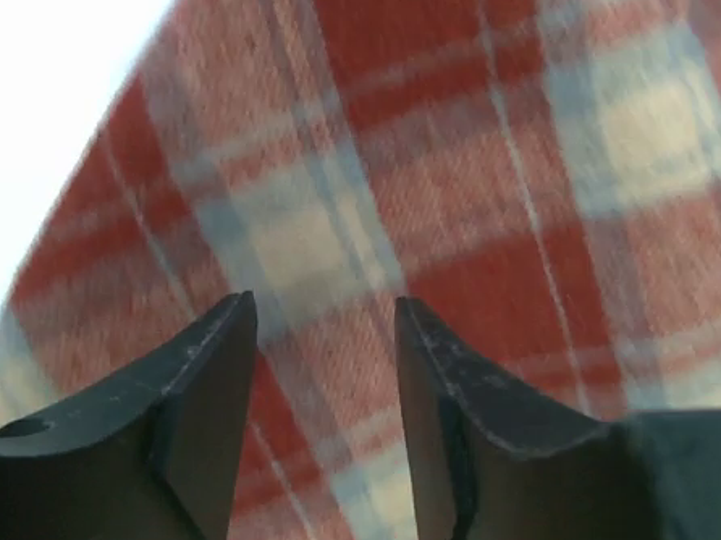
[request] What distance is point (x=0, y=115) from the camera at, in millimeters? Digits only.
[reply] 142
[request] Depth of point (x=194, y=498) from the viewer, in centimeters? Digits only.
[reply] 9.4
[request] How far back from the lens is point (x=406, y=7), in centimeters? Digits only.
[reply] 14.9
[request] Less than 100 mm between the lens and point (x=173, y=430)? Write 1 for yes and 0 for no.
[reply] 1
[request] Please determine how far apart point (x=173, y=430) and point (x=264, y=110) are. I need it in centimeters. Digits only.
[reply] 9.0
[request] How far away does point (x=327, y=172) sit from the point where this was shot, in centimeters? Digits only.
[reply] 15.9
